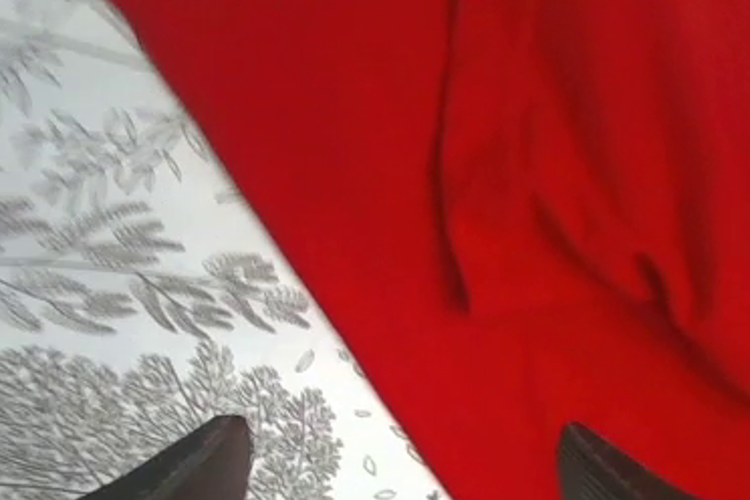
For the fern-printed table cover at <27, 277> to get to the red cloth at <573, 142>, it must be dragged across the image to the right.
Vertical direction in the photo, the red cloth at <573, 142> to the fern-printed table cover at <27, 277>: down.
